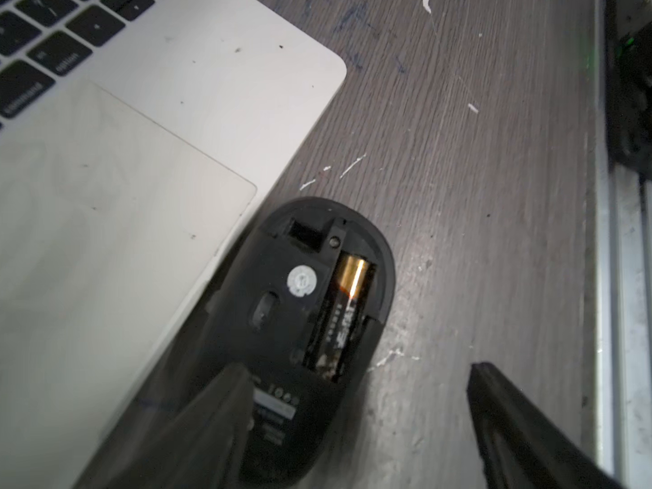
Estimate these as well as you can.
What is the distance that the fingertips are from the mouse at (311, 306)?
2.7 cm away.
